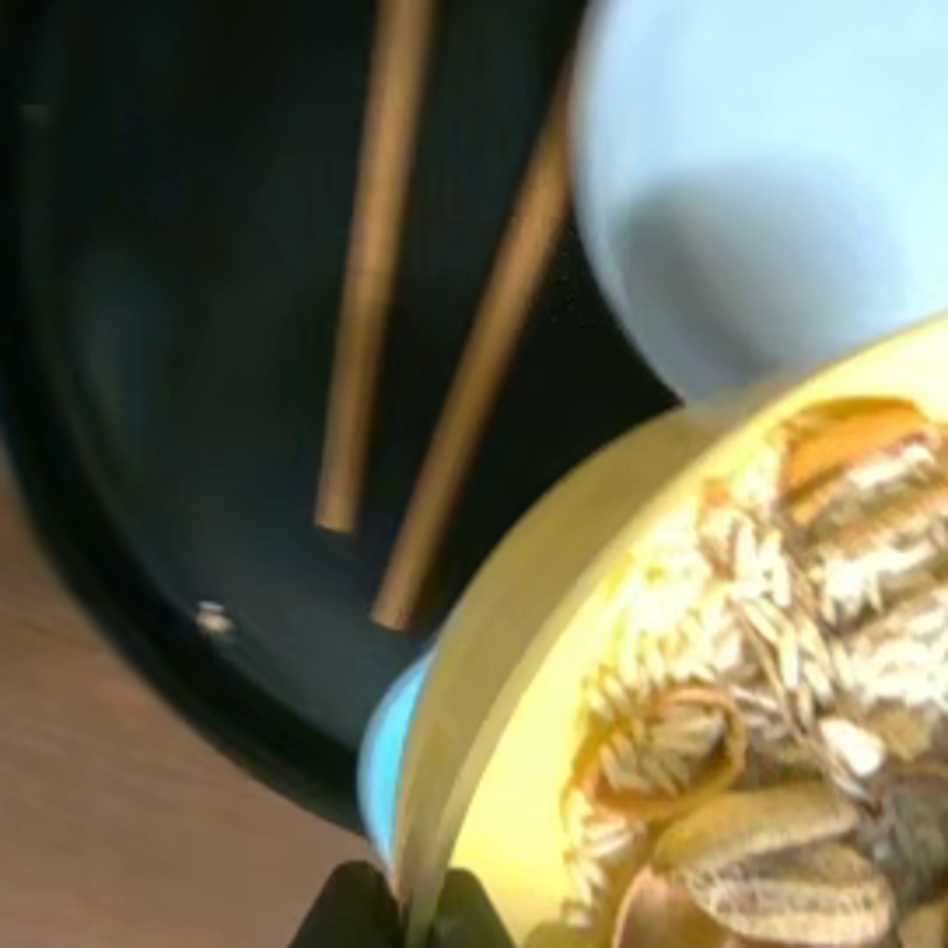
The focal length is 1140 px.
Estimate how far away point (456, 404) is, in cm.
31.3
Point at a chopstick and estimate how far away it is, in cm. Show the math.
Pixel: (536, 215)
Endpoints: (391, 628), (566, 133)
Apparent span = √((566 - 391)² + (628 - 133)²) = 525 px
True span ≈ 14.4 cm
Distance from the camera = focal length · true span / apparent span = 1140 · 14.4 / 525 = 31.3 cm
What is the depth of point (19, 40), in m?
0.296
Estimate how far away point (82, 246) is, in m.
0.314
